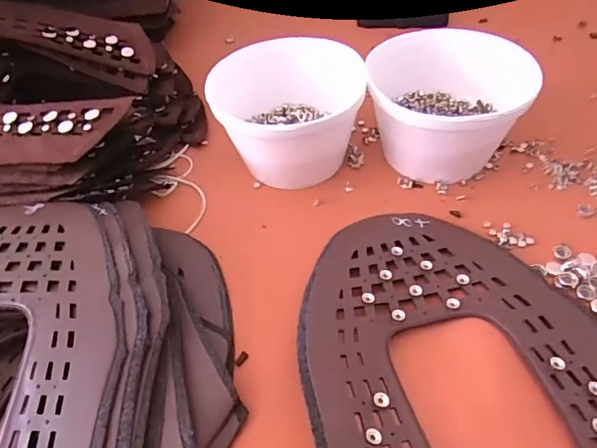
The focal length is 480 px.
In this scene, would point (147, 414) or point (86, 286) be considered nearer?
point (147, 414)

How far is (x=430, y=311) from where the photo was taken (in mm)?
312

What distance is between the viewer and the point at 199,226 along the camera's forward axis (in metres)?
0.381

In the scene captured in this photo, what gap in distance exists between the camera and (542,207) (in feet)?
1.227

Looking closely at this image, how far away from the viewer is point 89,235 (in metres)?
0.324

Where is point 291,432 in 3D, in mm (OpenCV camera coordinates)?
(-4, 117, 269)

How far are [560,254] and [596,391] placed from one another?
0.333 feet

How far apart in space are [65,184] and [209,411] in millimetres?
211

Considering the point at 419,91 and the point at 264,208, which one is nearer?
the point at 264,208

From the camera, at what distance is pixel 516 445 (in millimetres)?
257

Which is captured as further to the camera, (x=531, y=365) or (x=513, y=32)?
(x=513, y=32)

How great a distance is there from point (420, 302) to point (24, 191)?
0.320 metres

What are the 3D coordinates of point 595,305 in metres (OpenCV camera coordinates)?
(0.190, 0.052, 0.311)

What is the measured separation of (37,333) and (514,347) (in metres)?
0.284

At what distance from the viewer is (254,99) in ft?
1.424

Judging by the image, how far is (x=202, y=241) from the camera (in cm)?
37.0

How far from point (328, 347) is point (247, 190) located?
0.175 metres

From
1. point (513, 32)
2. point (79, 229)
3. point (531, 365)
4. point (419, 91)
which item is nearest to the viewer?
point (531, 365)

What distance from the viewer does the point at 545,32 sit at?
55.4cm

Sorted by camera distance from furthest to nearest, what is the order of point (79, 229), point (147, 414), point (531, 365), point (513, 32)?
point (513, 32) → point (79, 229) → point (531, 365) → point (147, 414)

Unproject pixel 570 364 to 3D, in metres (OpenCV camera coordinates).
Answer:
(0.159, 0.082, 0.284)

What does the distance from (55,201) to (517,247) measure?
1.128ft

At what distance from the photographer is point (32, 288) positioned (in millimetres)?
300
